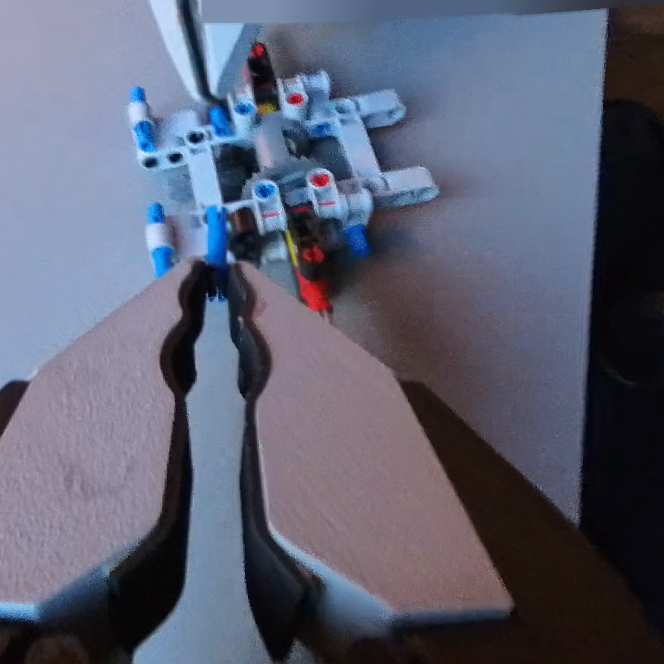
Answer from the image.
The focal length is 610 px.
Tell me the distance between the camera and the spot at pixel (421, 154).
216 mm
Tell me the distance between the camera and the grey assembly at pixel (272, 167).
176 mm
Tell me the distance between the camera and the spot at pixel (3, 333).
175 mm
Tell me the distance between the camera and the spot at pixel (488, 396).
185 mm
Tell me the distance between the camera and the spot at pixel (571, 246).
207 mm
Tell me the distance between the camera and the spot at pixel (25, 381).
88 mm
